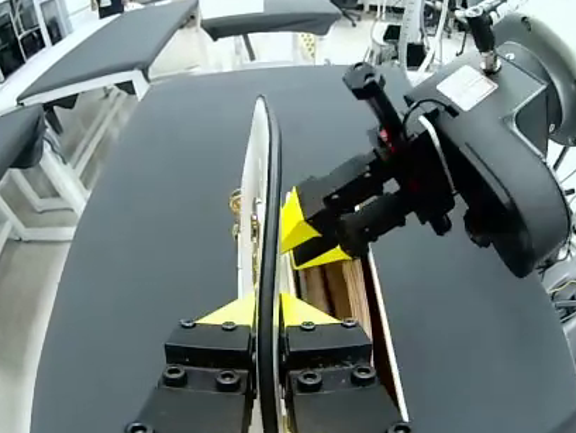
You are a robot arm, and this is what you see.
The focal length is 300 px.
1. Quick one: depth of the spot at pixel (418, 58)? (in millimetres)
Approximately 1730 millimetres
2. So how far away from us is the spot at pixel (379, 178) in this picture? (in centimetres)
Approximately 16.0 centimetres
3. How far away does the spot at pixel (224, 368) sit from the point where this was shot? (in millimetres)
Approximately 79 millimetres
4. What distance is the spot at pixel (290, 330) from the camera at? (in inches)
Approximately 3.6 inches
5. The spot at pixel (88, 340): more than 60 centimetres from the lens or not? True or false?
False
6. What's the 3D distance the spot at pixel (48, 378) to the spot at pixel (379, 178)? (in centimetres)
Approximately 42.9 centimetres
